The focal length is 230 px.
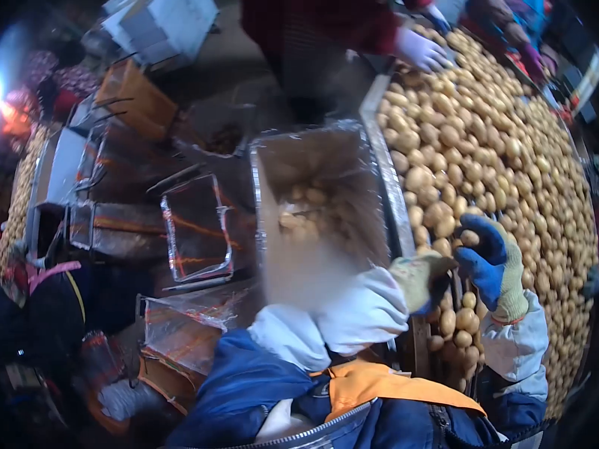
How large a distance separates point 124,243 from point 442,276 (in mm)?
1158

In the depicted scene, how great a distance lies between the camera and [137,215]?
0.896 meters

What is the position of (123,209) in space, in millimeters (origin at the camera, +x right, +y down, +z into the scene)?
(-805, -65, 824)

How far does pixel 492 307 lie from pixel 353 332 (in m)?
0.193

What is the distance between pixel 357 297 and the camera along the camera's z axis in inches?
11.59

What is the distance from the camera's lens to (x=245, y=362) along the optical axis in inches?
9.01

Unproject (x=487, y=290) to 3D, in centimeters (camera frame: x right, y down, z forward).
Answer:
(23.1, 8.1, 20.3)

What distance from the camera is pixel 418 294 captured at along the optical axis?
11.40 inches

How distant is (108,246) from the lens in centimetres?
68.6

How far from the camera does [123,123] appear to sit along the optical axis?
2.523 feet

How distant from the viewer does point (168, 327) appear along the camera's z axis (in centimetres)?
67.0

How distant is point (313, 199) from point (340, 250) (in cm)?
17.3

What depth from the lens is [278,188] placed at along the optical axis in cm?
63.6

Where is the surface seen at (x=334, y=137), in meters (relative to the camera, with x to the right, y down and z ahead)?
(0.075, -0.186, 0.465)

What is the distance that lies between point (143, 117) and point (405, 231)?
116.9cm

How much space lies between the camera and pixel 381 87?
0.437 m
